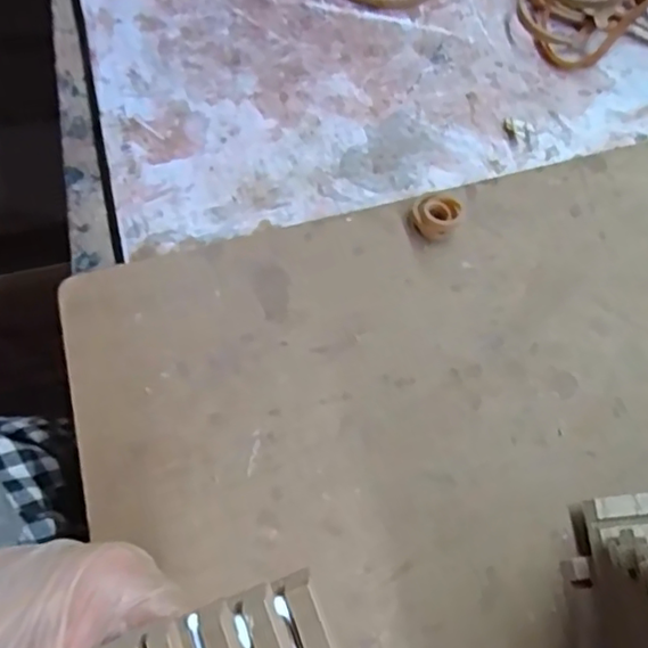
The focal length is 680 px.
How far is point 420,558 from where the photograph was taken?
0.271 m

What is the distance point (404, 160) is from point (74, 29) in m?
0.196

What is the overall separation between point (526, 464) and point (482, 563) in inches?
1.69

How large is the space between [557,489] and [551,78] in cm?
20.1

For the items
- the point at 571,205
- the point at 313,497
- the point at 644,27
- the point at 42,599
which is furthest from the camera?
the point at 644,27

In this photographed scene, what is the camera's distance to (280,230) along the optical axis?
1.016 feet

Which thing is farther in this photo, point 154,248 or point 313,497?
point 154,248

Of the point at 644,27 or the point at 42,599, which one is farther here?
the point at 644,27

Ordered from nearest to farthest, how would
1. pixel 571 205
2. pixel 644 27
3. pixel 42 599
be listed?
pixel 42 599 → pixel 571 205 → pixel 644 27

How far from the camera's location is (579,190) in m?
0.308

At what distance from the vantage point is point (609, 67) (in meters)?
0.330

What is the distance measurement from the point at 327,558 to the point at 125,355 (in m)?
0.117

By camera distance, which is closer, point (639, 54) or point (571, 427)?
point (571, 427)

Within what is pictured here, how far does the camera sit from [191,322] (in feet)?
0.971

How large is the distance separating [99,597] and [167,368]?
0.360 feet

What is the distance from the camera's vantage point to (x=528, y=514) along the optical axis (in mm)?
276

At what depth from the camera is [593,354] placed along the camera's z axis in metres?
0.289

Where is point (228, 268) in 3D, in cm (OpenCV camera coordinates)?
(-4.2, -2.5, 30.5)

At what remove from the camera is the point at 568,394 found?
0.285m

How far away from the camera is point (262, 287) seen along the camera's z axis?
301 millimetres

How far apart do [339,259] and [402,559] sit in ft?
0.418

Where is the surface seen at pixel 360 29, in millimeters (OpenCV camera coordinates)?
(19, -152, 339)

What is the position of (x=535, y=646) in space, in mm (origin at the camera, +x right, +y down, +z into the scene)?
(81, 122, 263)
